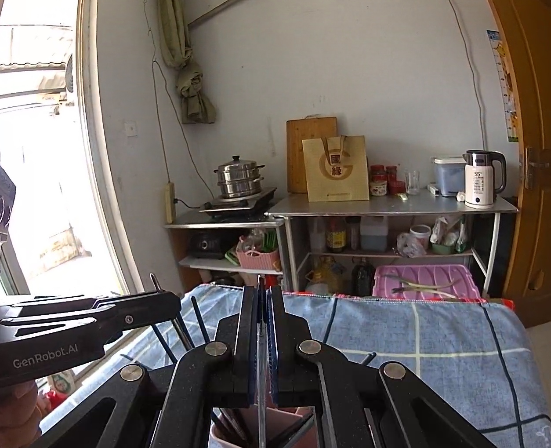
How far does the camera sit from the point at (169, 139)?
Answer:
Approximately 148.6 cm
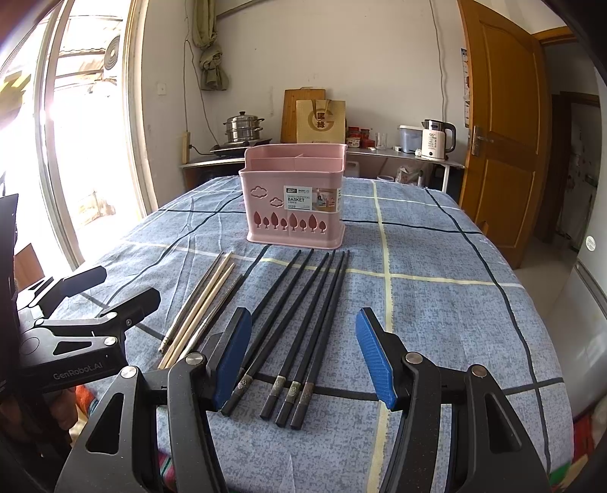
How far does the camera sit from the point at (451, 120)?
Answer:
Approximately 123.8 cm
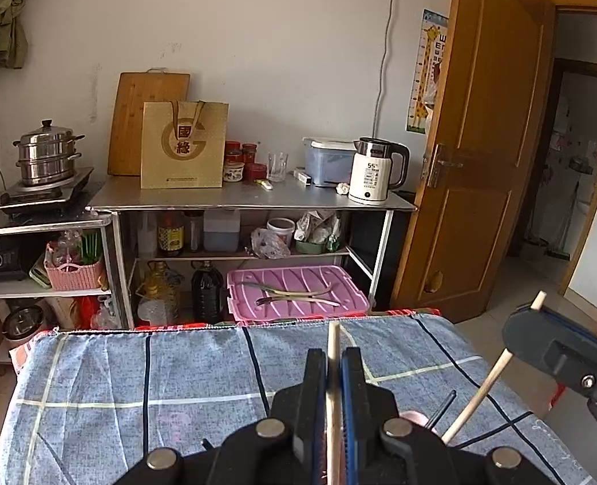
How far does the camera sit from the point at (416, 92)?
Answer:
Approximately 161.5 cm
